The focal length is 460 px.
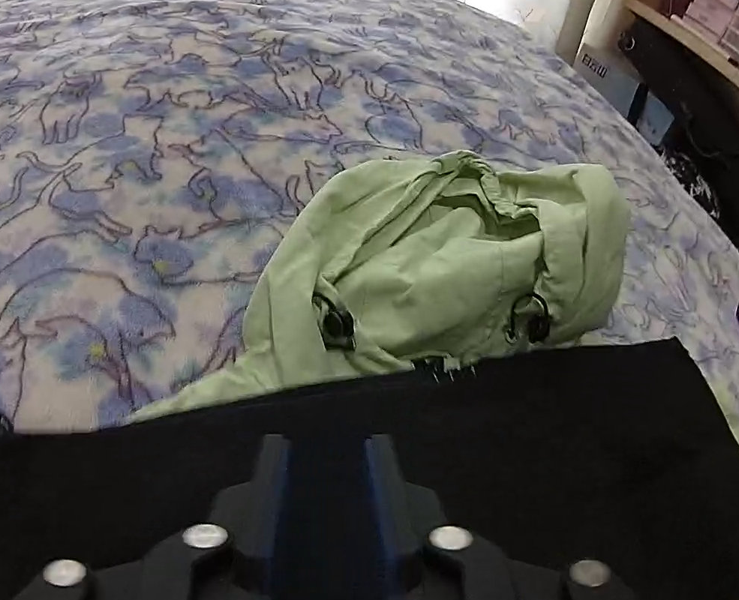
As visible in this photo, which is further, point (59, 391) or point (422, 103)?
point (422, 103)

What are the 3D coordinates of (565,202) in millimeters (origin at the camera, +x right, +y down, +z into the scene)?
(142, -71, 310)

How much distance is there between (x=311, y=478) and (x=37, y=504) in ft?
0.434

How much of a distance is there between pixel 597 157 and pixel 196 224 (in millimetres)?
542

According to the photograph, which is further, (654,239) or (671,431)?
(654,239)

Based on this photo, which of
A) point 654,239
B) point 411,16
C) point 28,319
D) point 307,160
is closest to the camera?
point 28,319

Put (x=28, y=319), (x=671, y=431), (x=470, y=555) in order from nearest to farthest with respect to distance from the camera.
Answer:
(x=470, y=555) → (x=28, y=319) → (x=671, y=431)

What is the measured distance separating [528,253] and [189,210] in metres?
0.239

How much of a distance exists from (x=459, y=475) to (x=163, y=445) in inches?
5.93

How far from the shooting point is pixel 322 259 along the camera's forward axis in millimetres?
289

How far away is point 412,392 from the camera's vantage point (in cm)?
24.9

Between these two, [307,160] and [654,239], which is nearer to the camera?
[307,160]

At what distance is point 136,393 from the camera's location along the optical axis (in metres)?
0.227

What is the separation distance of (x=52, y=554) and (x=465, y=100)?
2.015 ft

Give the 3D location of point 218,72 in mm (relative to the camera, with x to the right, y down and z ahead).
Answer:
(-156, -250, 440)

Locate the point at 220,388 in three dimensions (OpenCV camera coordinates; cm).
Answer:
(-7.7, 4.6, 22.9)

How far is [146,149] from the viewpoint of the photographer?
34.8cm

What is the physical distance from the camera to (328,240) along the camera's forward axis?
0.301 metres

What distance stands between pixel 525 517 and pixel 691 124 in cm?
108.5

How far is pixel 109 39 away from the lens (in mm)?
455

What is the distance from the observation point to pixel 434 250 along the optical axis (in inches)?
12.29

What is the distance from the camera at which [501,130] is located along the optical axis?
533mm

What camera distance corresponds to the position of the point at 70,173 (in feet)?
1.022
